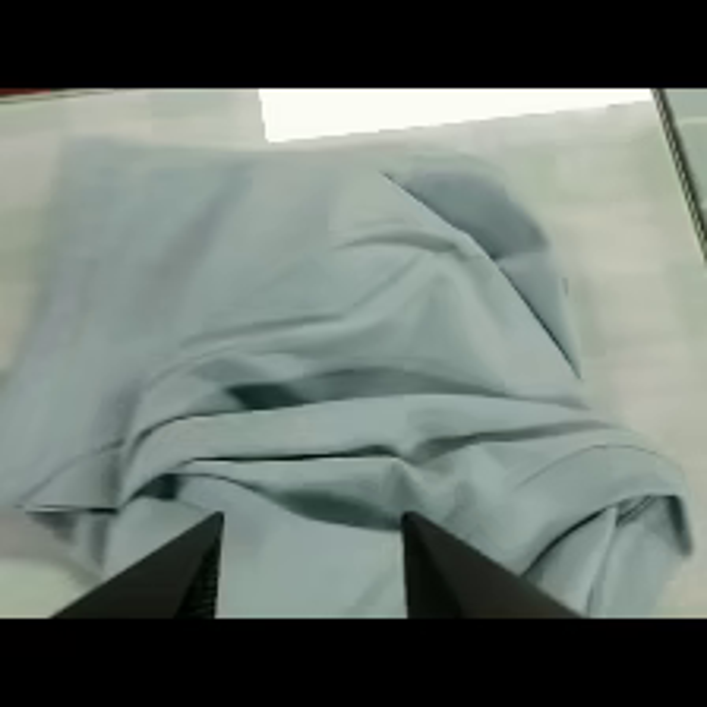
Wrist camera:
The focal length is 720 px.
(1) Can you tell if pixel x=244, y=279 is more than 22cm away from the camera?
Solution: yes
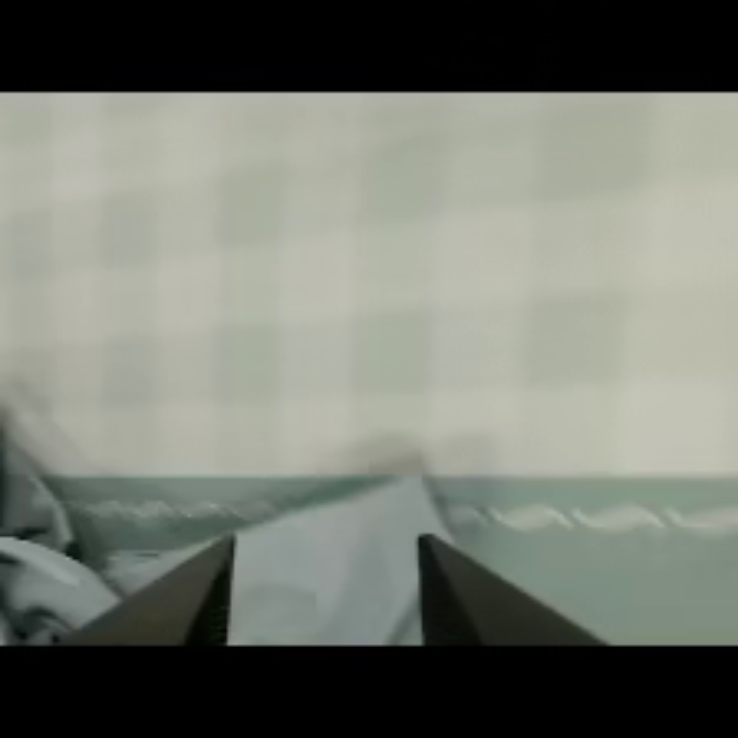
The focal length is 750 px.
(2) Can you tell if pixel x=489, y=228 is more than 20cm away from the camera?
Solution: yes
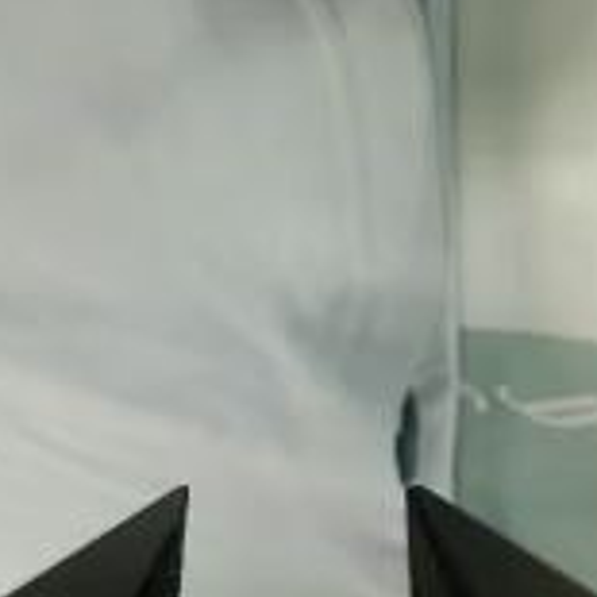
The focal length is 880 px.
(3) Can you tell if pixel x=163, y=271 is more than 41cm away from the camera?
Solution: no
